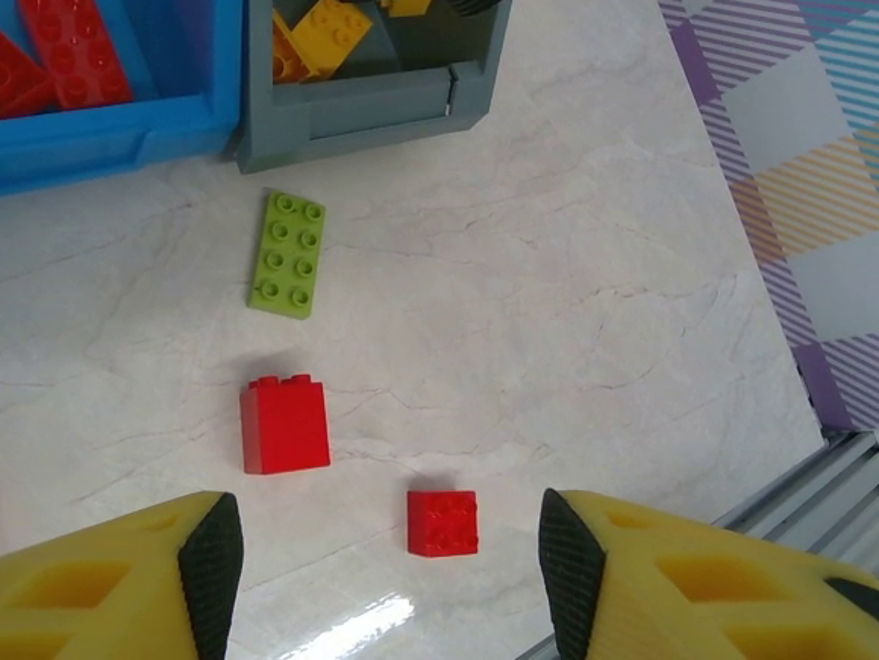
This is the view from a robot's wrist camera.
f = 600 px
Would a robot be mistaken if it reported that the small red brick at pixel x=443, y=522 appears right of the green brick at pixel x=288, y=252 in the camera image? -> no
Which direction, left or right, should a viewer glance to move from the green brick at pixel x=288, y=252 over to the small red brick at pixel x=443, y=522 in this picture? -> right
